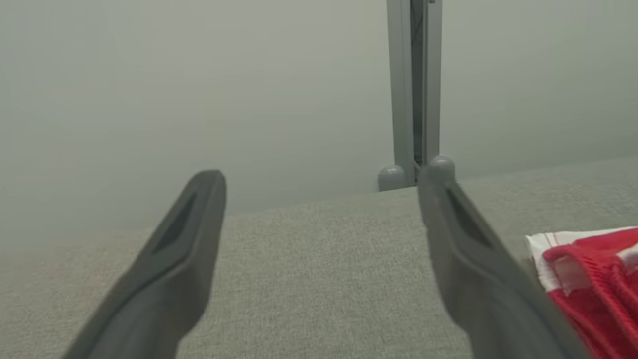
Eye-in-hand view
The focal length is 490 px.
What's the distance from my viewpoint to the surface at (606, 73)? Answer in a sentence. In camera coordinates, the surface at (606, 73) has a depth of 67.5 cm.
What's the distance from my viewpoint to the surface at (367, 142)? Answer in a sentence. In camera coordinates, the surface at (367, 142) has a depth of 70.0 cm.
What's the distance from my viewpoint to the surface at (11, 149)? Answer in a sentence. In camera coordinates, the surface at (11, 149) has a depth of 67.5 cm.
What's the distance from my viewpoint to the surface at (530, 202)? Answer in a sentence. In camera coordinates, the surface at (530, 202) has a depth of 38.7 cm.
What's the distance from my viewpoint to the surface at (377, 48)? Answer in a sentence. In camera coordinates, the surface at (377, 48) has a depth of 63.4 cm.
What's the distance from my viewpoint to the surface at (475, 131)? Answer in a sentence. In camera coordinates, the surface at (475, 131) has a depth of 71.4 cm.
